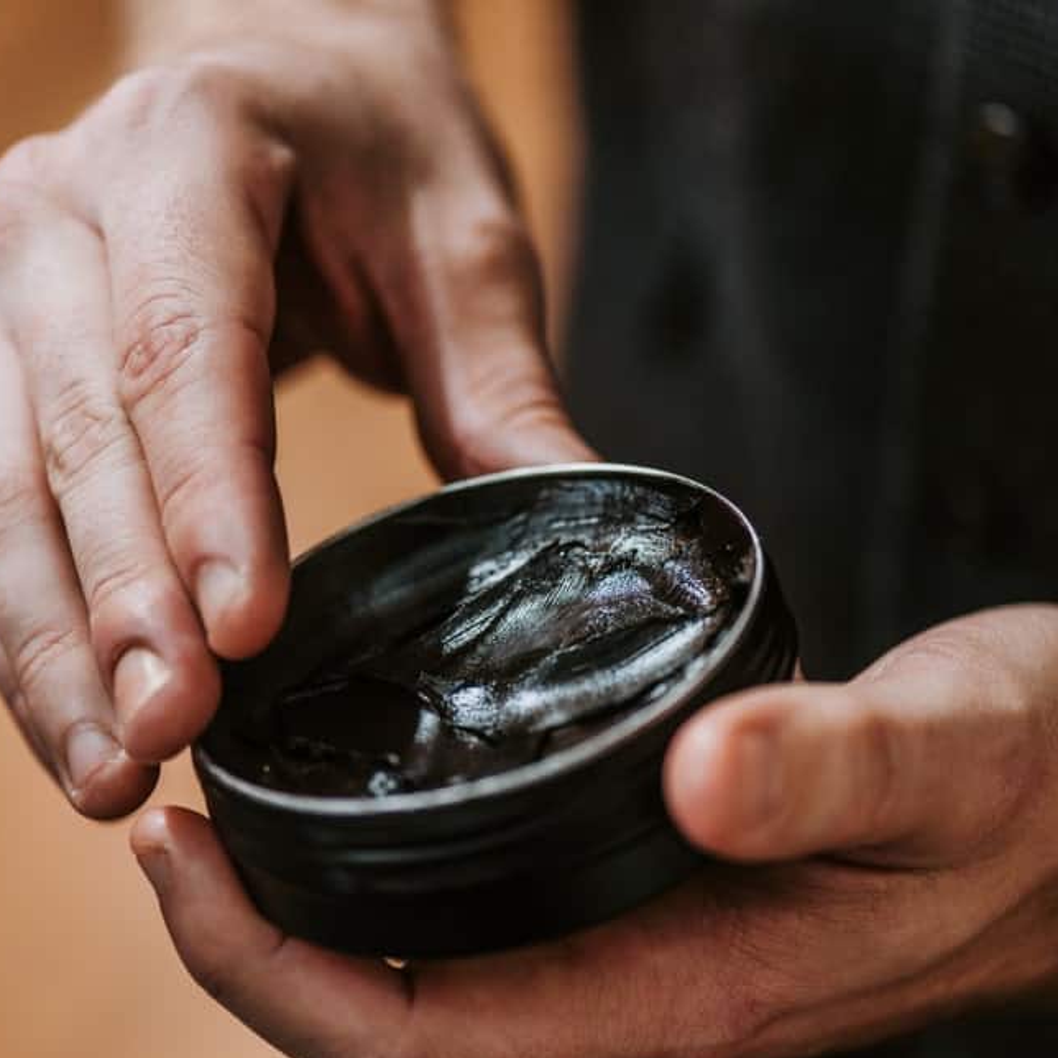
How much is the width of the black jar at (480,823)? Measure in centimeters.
8.8 centimeters
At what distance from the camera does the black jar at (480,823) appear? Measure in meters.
0.369 meters
